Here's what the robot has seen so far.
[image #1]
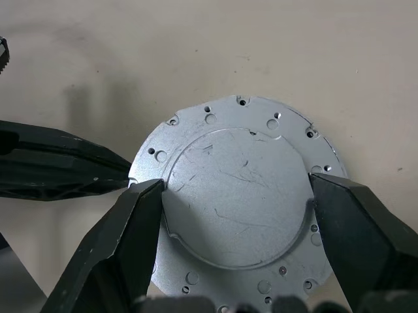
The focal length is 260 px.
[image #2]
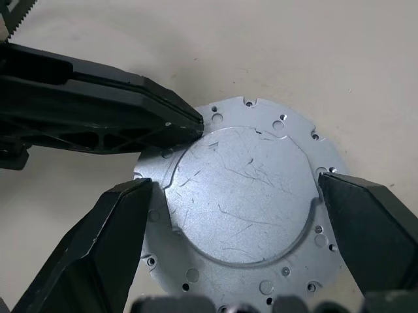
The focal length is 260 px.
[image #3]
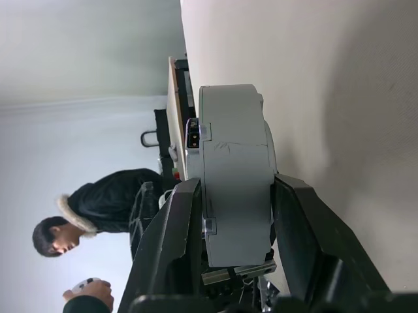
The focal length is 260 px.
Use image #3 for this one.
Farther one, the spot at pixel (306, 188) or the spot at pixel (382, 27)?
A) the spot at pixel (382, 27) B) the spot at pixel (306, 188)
A
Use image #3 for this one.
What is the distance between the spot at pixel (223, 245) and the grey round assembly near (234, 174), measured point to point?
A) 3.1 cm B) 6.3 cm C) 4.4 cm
A
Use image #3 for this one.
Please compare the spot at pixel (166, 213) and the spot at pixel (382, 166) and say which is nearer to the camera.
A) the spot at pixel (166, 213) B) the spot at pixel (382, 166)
A
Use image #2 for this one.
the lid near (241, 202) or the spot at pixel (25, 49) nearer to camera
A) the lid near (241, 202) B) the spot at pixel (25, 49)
B
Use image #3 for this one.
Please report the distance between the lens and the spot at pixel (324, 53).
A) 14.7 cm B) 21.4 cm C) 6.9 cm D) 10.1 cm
A
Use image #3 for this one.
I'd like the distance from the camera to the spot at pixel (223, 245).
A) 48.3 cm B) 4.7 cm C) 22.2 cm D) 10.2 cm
D
